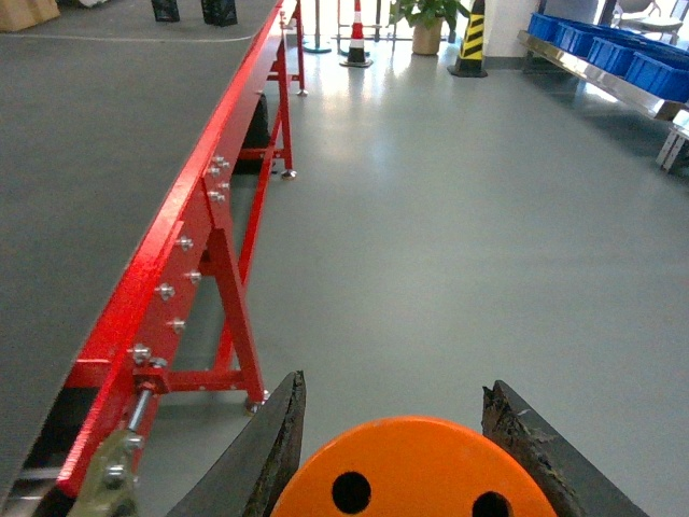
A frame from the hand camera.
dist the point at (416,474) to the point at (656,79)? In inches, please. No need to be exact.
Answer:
124 inches
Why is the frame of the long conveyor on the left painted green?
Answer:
The conveyor's frame is actually red, not green.
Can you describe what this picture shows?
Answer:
It shows an indoor space with a smooth grey floor, a long conveyor with a red frame on the left, blue bins on a metal surface at the upper right, and an orange part with dark fingers at the bottom edge.
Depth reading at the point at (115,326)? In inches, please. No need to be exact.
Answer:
16 inches
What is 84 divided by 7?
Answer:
It's 12.
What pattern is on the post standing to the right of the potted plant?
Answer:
It has black and yellow stripes.
